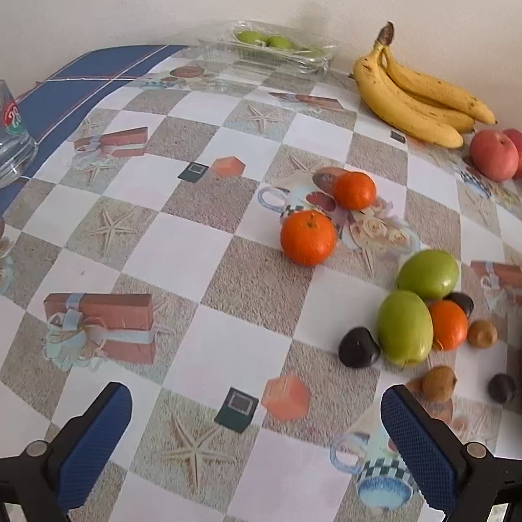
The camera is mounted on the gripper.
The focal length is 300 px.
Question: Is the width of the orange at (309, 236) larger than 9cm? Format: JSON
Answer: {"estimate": false}

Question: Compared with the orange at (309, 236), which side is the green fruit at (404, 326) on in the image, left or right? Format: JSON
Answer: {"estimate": "right"}

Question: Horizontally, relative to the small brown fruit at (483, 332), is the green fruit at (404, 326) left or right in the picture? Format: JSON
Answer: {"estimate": "left"}

